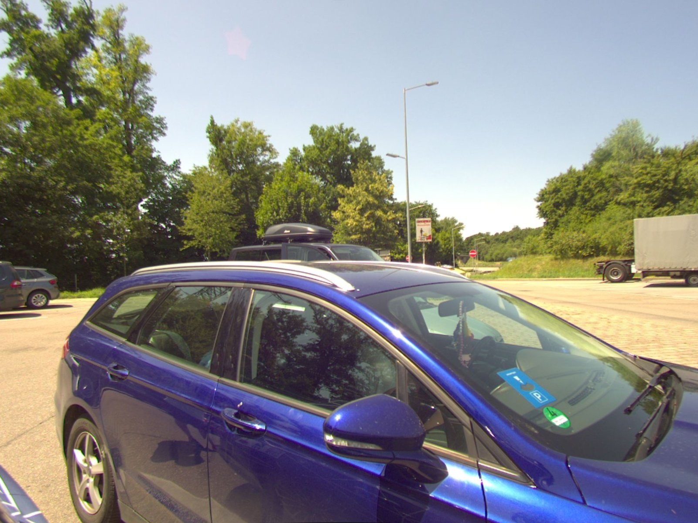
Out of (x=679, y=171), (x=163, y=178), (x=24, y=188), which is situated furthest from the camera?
(x=163, y=178)

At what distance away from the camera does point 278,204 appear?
35054 mm

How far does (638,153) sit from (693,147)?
13.9 feet

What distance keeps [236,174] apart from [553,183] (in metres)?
34.4

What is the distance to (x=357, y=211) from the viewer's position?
80.0ft

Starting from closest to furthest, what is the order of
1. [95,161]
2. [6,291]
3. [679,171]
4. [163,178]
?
[6,291] < [95,161] < [679,171] < [163,178]

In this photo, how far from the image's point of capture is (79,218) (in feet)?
81.1

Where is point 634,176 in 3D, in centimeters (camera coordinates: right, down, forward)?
(2542, -738, 3910)

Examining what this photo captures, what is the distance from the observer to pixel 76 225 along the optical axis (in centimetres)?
2521

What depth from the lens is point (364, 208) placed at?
24380 millimetres

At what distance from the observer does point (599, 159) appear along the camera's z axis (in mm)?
50112

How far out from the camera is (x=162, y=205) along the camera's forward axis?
3847cm

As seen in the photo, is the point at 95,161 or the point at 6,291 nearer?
the point at 6,291

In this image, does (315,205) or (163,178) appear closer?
(315,205)

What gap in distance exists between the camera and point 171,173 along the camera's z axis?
140 feet

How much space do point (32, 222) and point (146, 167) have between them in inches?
537

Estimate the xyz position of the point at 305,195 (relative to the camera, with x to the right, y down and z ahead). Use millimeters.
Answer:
(-3603, -5257, 35425)

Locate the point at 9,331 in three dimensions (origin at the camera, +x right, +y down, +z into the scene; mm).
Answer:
(-8075, 1625, 10215)

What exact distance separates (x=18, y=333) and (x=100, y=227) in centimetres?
2108

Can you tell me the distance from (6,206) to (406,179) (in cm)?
2274

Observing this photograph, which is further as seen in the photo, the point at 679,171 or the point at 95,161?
the point at 679,171

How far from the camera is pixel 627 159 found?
4309 cm

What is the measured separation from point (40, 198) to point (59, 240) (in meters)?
2.63
